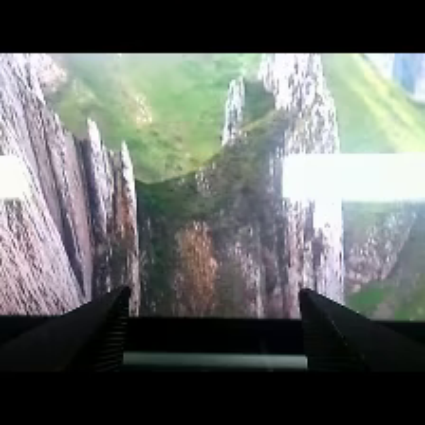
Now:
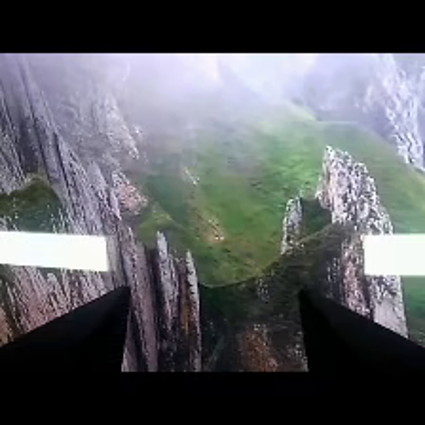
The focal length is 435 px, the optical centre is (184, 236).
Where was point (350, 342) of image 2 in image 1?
on the gripper
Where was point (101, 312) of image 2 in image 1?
on the gripper
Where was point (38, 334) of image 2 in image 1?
on the gripper
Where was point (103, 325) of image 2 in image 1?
on the gripper
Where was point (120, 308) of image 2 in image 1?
on the gripper
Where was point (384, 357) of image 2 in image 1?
on the gripper
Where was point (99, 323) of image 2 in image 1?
on the gripper
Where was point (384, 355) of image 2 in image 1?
on the gripper
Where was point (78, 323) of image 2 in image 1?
on the gripper
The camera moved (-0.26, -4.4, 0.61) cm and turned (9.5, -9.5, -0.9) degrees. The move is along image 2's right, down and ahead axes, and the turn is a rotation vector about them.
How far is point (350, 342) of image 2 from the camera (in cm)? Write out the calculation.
In image 1: it moves with the camera, so can't triangulate
Depth ≈ 12.0 cm
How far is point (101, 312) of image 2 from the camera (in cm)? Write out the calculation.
In image 1: it moves with the camera, so can't triangulate
Depth ≈ 13.7 cm
